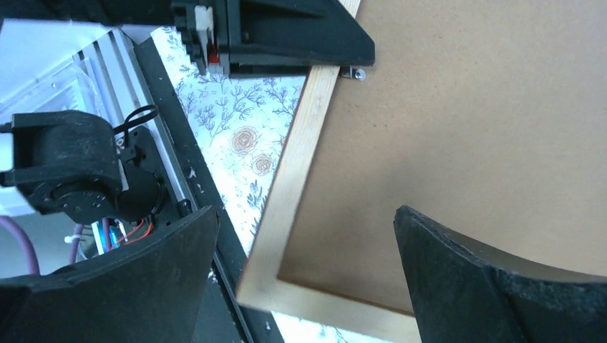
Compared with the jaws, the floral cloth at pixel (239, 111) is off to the left.
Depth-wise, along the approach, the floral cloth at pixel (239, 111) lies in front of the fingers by twenty-three centimetres.
